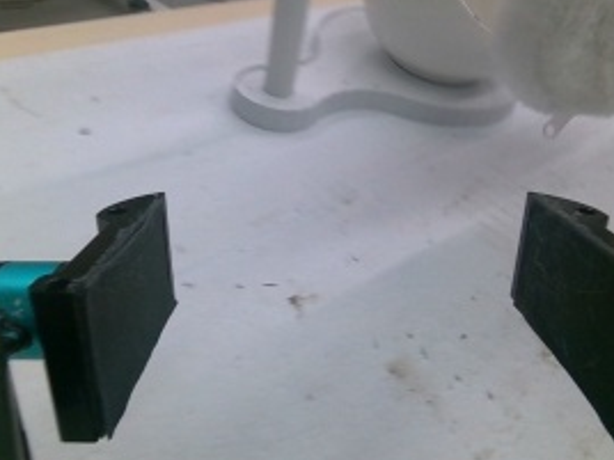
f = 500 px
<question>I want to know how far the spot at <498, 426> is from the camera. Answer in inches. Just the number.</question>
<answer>7.7</answer>
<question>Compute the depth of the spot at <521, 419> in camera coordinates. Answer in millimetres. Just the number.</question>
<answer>199</answer>
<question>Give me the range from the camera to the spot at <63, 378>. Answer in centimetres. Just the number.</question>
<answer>7.1</answer>
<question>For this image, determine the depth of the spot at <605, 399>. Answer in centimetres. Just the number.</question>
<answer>8.0</answer>
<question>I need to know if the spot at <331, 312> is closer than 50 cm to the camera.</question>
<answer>yes</answer>
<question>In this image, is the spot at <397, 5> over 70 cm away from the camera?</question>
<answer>no</answer>
